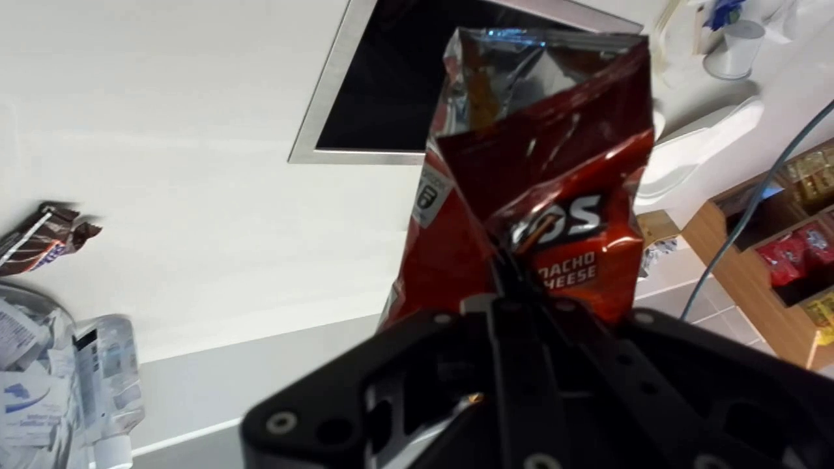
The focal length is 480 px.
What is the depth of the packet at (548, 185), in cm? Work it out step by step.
Real size ≈ 6.8 cm
Endpoints: (421, 173), (635, 194)
Size in the image = sqrt((635 - 421)^2 + (194 - 173)^2) = 215 px
Distance from the camera = focal length * real size / size in the image = 480 * 6.8 / 215 = 15.2 cm
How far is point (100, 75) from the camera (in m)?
0.27
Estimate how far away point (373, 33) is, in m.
0.32
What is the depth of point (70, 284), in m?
0.41
